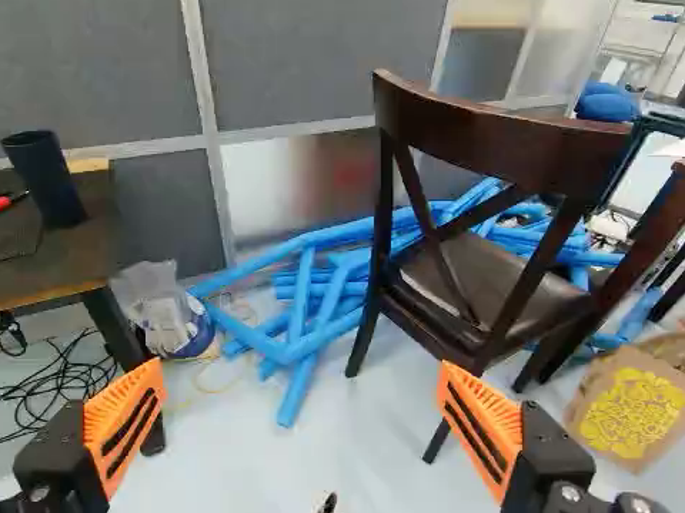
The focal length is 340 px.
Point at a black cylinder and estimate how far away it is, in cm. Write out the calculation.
Position in the image: (33, 150)
Opposite edges: (27, 187), (67, 168)
Span in pixels = √((67 − 27)² + (187 − 168)²) = 44 px
Physical span ≈ 8.0 cm
Distance = focal length × physical span ÷ span in pixels = 340 × 8.0 ÷ 44 = 61.8 cm
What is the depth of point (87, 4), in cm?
82.6
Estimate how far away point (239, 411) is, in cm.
110.8
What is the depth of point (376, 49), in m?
1.113
